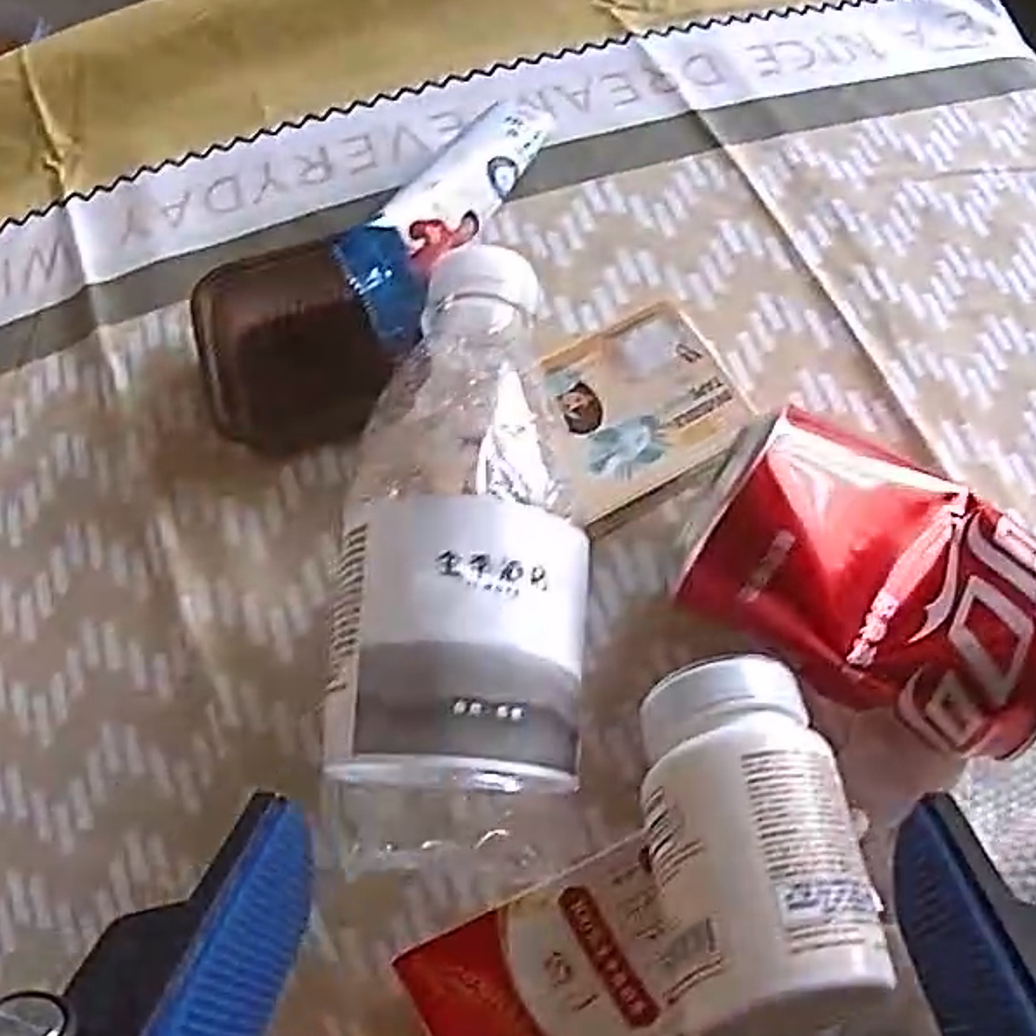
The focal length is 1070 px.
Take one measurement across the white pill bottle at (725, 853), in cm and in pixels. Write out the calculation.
True size: about 4.5 cm
Edges: (651, 864), (855, 834)
Apparent size = sqrt((855 - 651)^2 + (864 - 834)^2) = 206 px
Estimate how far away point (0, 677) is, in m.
0.296
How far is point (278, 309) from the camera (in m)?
0.318
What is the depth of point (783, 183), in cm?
39.1
